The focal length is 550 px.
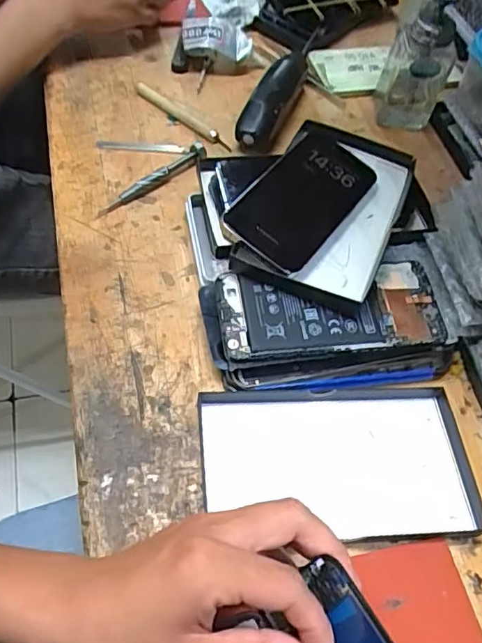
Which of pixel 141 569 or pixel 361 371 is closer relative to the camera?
pixel 141 569

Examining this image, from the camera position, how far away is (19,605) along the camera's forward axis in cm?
26.0

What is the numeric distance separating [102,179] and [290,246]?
0.19 metres

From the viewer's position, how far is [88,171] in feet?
1.60

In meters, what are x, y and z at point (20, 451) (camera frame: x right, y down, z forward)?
(-0.427, 0.251, 1.026)

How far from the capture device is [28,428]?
105.7 cm

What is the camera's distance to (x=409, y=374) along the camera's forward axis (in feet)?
1.34

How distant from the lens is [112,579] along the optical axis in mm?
260

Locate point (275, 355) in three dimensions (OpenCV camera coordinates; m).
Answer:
(0.024, 0.024, 0.386)

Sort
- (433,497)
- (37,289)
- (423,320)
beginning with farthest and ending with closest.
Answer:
(37,289) → (423,320) → (433,497)

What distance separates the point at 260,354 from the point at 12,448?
2.694 feet

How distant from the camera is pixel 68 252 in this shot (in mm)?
437

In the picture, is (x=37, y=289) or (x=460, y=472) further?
(x=37, y=289)

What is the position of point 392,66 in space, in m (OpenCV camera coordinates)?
(0.143, -0.242, 0.543)

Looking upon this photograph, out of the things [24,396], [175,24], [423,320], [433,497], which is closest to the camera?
[433,497]

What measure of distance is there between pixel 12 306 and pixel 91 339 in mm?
395

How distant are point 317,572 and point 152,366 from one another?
186 millimetres

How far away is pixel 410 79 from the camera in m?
0.54

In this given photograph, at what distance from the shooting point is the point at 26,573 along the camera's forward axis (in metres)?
0.27

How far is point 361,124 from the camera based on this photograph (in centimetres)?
57.4

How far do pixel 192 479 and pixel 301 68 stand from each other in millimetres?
420

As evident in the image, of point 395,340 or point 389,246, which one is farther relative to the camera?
point 389,246

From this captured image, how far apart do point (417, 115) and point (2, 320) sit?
2.736 feet
